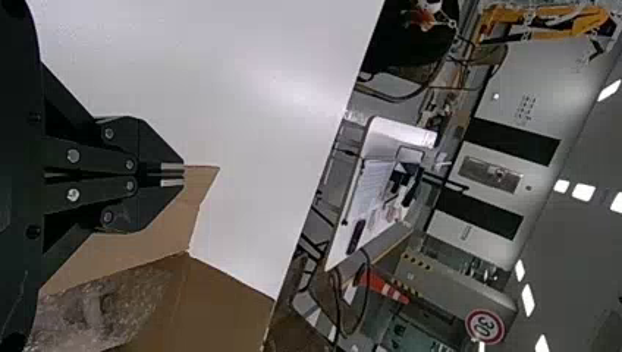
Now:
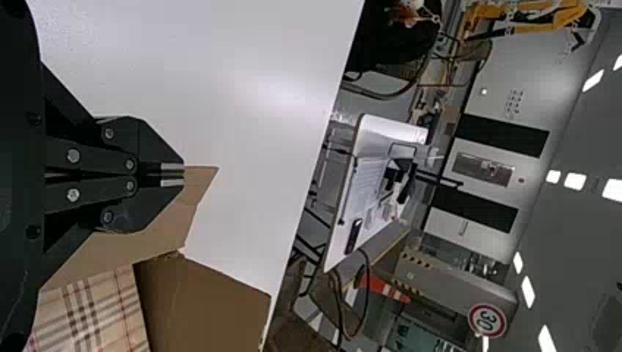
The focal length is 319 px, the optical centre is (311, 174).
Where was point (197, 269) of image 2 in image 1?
[205, 271]
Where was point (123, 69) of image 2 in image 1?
[144, 73]
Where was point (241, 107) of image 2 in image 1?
[254, 111]
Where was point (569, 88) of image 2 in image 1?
[584, 97]
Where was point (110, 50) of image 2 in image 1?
[132, 55]
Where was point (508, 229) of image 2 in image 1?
[512, 236]
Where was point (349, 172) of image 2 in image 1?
[356, 174]
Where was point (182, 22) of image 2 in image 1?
[203, 28]
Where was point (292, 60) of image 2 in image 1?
[307, 65]
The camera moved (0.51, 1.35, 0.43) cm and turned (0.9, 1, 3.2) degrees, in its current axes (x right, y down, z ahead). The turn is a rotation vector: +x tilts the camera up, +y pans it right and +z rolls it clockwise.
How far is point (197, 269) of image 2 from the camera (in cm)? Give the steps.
Match in image 1: (205, 271)
Lens distortion: small
Without the rotation = (205, 271) rotated by (-0.9, -1, -3.2) degrees = (204, 283)
Shift in y = 283 − 269 = 14 px
Pixels from centre = 283 − 174 = 109 px
Depth = (focal length × move down − pixels from centre × move ahead) ÷ shift = (319 × 1.35 − 109 × 0.43) ÷ 14 = (430.65 − 46.87) ÷ 14 = 383.78 ÷ 14 = 27.4 cm
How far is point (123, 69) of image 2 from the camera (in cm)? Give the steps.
Match in image 1: (144, 73)
Lens distortion: small
Without the rotation = (144, 73) rotated by (-0.9, -1, -3.2) degrees = (132, 87)
Shift in y = 87 − 69 = 18 px
Pixels from centre = 87 − 174 = -87 px
Depth = (focal length × move down − pixels from centre × move ahead) ÷ shift = (319 × 1.35 − (-87) × 0.43) ÷ 18 = (430.65 − (-37.41)) ÷ 18 = 468.06 ÷ 18 = 26.0 cm
